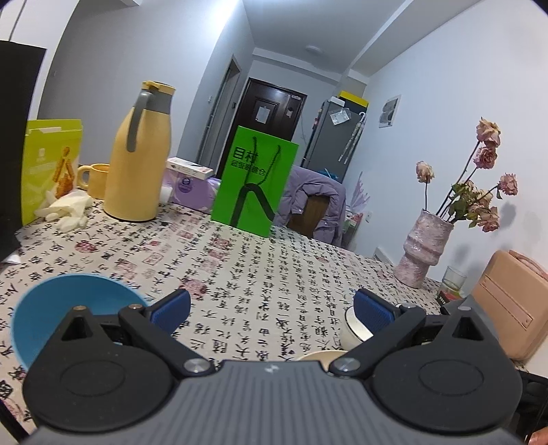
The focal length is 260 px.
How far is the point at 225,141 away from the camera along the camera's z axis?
4.886 m

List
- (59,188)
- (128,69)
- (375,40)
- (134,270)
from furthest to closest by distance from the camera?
(128,69), (375,40), (59,188), (134,270)

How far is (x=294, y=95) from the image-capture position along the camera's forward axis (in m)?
4.623

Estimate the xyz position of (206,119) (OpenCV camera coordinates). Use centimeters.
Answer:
(-96.0, -156.4, 337.3)

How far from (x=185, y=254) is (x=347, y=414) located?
19.45 inches

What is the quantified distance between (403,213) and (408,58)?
6.005 ft

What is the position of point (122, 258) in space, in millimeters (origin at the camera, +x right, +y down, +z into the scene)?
(-266, 54, 394)

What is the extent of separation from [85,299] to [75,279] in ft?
0.087

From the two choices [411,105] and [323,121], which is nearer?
[411,105]

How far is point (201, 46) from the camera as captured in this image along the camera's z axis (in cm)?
236.3

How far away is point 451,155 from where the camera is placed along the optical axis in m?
1.183

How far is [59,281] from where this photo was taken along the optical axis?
19.8cm

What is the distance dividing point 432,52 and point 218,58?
247.0 centimetres

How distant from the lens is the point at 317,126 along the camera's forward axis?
3.181 meters

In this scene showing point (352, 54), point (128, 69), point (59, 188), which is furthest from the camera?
point (352, 54)

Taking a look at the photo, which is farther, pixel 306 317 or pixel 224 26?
pixel 224 26

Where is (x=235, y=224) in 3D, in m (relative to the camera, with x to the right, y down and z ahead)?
(-0.107, -0.010, 0.731)

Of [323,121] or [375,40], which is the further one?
[323,121]

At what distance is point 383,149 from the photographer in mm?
2213

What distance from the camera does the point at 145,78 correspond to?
8.065ft

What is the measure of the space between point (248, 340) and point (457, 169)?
1387mm

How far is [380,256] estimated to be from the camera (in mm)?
1706

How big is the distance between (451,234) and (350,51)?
335.7 cm
